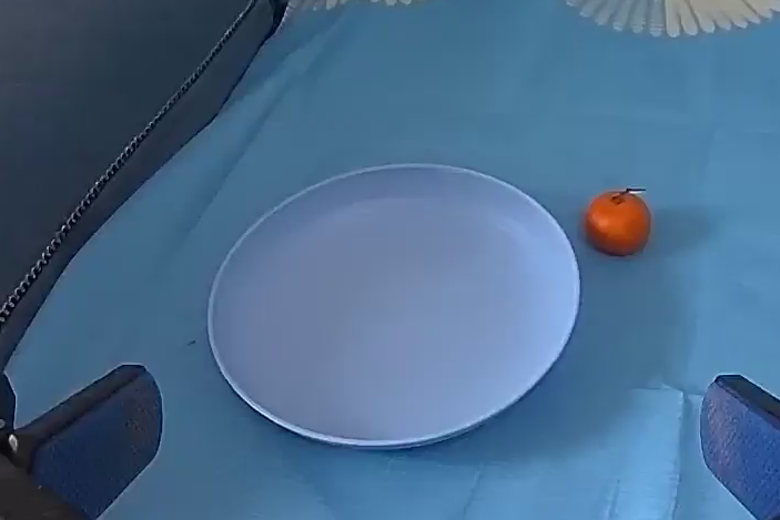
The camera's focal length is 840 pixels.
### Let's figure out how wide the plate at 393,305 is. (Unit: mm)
about 196 millimeters

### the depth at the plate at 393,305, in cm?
about 45 centimeters

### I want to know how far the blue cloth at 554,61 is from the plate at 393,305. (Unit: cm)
about 25 centimeters

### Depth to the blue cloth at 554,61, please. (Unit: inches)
about 24 inches

